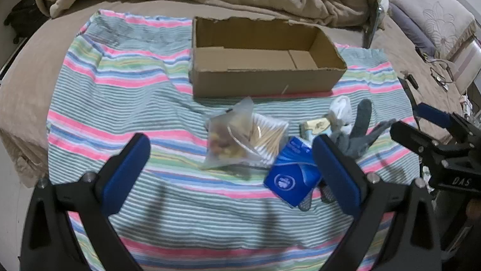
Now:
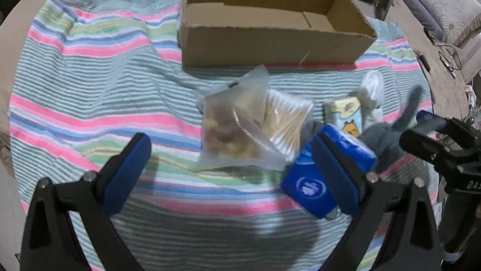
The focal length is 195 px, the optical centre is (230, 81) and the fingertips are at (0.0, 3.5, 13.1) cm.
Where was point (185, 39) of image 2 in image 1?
[195, 78]
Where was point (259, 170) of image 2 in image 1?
[248, 171]
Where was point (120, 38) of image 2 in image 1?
[144, 74]
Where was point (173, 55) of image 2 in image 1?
[186, 89]
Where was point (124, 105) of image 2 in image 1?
[151, 124]
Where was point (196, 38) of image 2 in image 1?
[204, 78]
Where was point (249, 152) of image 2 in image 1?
[239, 154]
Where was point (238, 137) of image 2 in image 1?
[232, 144]
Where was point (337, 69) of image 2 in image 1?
[315, 96]
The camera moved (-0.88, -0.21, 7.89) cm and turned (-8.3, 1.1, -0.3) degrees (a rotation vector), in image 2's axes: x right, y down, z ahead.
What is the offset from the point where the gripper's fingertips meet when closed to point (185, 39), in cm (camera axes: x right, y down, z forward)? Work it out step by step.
Same point in image 1: (195, 78)
Lens distortion: too large to triangulate
Depth by eye ≈ 17.0 cm
Right of the camera ≈ -4.1 cm
Down from the camera ≈ -3.8 cm
Offset = (right, down, depth) - fingertips = (-4.1, -3.8, 17.0) - (0.0, 3.5, 13.1) = (-4.1, -7.3, 3.9) cm
Would closing now pinch that exact spot? no
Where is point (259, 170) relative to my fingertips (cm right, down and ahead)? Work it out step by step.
Same point in image 1: (248, 171)
Lens distortion: small
Corrected for the turn = (248, 171) rotated by (8.3, -1.1, 0.3) degrees = (243, 139)
Parallax in y = 139 - 170 = -31 px
Pixels from centre = 139 - 81 = 58 px
Depth = (focal length · move down - pixels from centre · move ahead) / parallax = (195 · (-0.21) - 58 · 7.89) / (-31) = (-40.95 - 457.62) / (-31) = -498.57 / (-31) = 16.1 cm
Right of the camera ≈ 2.6 cm
Down from the camera ≈ 8.0 cm
Offset = (right, down, depth) - fingertips = (2.6, 8.0, 16.1) - (0.0, 3.5, 13.1) = (2.6, 4.5, 3.0) cm
Would closing now pinch that exact spot? no
